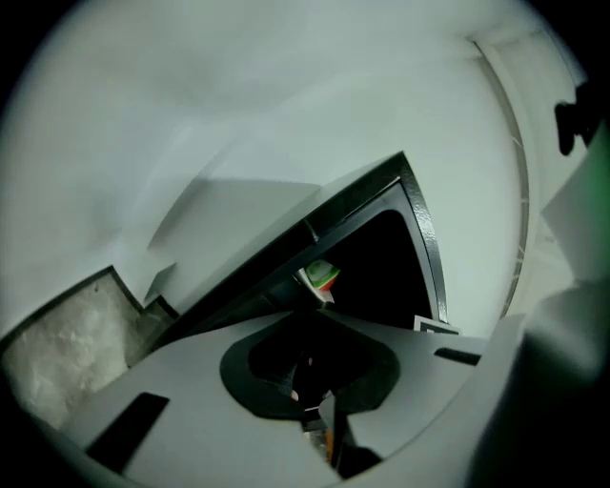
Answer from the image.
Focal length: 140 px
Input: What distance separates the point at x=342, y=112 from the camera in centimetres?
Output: 36
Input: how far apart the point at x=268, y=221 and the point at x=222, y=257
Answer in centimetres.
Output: 22
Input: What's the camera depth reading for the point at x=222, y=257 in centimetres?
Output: 49
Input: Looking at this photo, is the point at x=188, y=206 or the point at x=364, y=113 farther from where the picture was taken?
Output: point at x=188, y=206
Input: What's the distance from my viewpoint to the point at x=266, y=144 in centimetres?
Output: 38
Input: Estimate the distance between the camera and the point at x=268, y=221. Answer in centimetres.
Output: 46
